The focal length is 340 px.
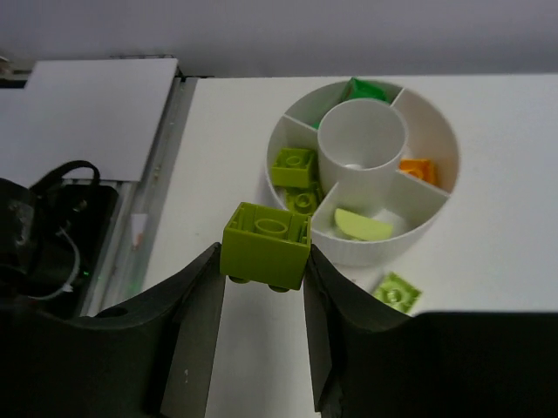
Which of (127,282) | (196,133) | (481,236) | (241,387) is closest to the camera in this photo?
(241,387)

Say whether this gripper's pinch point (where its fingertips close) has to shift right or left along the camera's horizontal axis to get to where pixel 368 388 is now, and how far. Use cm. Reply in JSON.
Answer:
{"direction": "right", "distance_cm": 2.0}

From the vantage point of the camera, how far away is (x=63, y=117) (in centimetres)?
44.8

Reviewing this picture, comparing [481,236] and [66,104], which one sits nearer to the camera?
[481,236]

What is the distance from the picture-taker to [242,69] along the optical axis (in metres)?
0.473

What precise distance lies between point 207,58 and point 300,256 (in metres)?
0.427

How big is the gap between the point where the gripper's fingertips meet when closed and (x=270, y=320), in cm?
18.3

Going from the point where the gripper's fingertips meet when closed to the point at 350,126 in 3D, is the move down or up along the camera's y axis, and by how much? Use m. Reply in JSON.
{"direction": "up", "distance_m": 0.083}

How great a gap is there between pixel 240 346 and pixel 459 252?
0.218 metres

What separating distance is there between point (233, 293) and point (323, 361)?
0.259 m

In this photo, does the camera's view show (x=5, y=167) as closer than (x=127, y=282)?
No

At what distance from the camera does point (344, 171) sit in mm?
234

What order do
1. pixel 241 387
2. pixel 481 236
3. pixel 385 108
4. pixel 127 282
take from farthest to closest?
pixel 127 282 > pixel 481 236 > pixel 241 387 > pixel 385 108

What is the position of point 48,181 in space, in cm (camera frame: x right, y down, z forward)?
(-21.0, -3.0, 30.7)

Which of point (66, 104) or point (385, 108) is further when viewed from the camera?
point (66, 104)

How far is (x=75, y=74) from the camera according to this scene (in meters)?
0.477

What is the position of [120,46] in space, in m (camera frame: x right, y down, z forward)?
(-0.219, -0.232, 0.468)

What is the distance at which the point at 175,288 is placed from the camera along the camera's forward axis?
92mm

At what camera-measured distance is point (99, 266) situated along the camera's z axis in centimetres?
36.1

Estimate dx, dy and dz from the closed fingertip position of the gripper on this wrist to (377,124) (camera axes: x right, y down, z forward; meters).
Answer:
(0.080, -0.084, 0.106)

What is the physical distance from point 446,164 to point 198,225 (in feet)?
0.798

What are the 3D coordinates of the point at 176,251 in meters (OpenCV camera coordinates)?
(-0.107, 0.039, 0.354)

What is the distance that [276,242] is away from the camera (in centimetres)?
12.1

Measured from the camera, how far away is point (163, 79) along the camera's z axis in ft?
1.467

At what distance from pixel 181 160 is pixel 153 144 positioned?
0.158 feet

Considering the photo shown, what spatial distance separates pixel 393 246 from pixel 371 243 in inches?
0.97

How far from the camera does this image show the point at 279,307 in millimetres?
317
